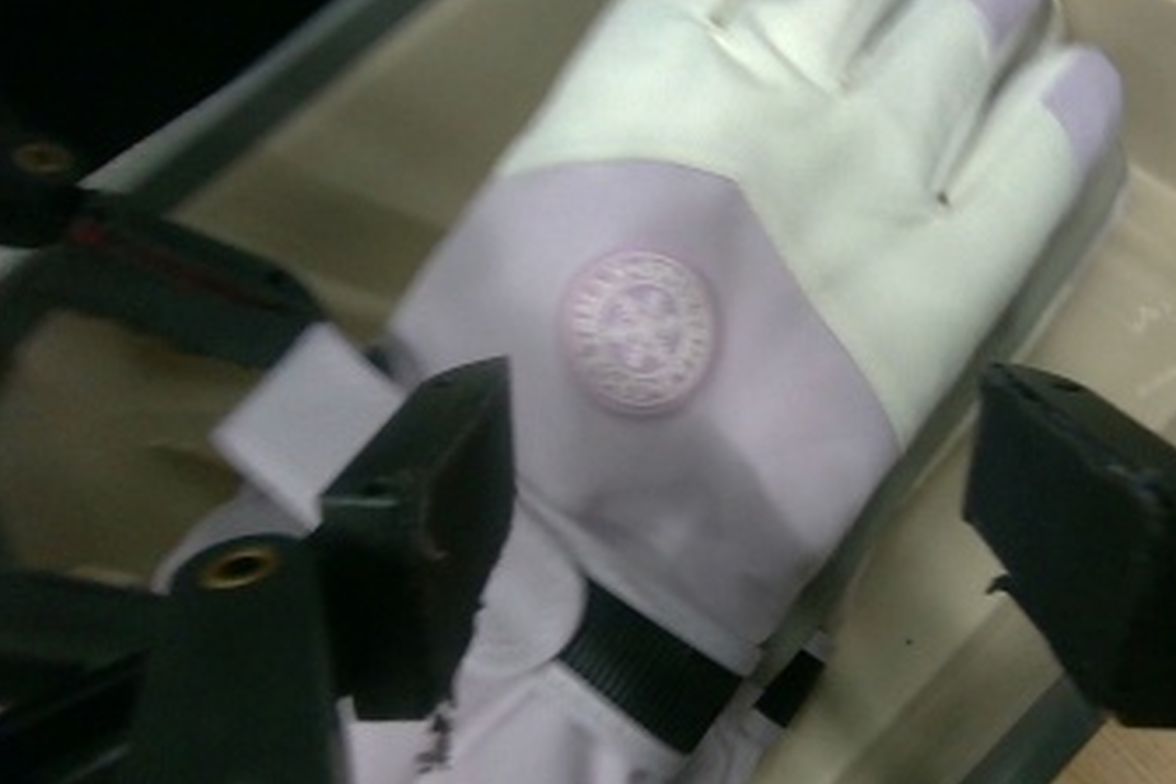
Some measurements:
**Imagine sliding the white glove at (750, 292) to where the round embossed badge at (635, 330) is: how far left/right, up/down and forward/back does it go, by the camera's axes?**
Left by 2.1 cm, down by 0.8 cm, back by 0.7 cm

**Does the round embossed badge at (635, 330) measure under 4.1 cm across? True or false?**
True

